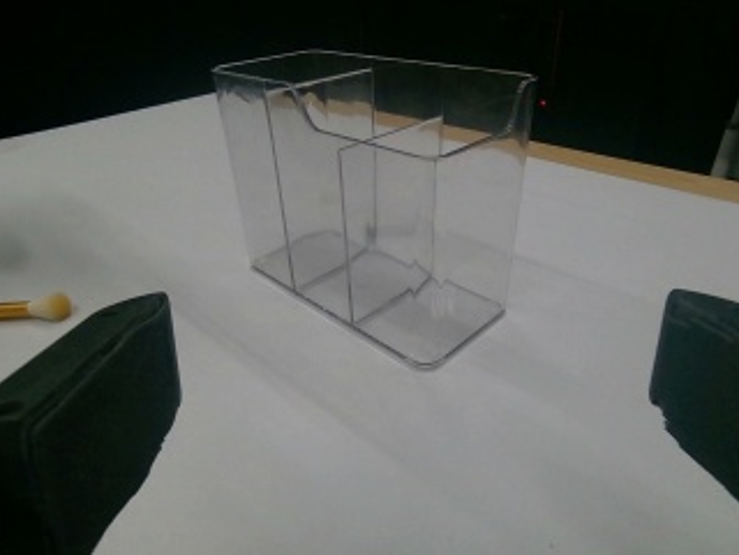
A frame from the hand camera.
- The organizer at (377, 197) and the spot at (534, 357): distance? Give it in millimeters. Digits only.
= 92
